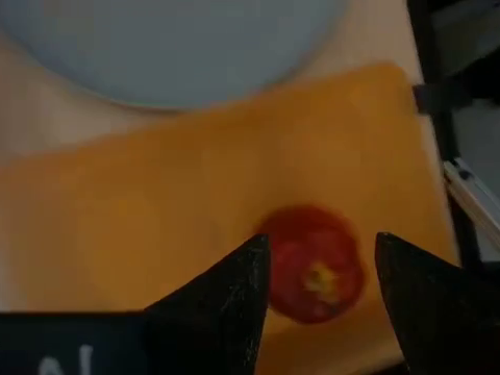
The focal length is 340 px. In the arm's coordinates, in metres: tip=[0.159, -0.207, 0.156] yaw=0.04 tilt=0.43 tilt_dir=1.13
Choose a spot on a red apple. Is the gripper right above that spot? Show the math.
Red apple: at (314, 264)
Spot straight below the gripper: (265, 220)
Error right in the picture ≈ 0.021 m
Error up in the picture ≈ -0.023 m
Picture right, in the arm's axes = (cos(yaw), sin(yaw)) = (cos(0.04), sin(0.04)) = (0.999, 0.040)
Picture up, in the arm's axes = (-sin(yaw), cos(yaw)) = (-0.040, 0.999)
Move = error right * picture right + error up * picture up = 0.021 * (0.999, 0.040) + (-0.023) * (-0.040, 0.999) = (0.022, -0.022) m
Goal = tip + move = (0.159, -0.207) + (0.022, -0.022) = (0.181, -0.229) m
Distance to move = sqrt(0.022^2 + (-0.022)^2) = 0.031 m
Lined up (within 0.02 m)? 0.031 >= 0.02, so no
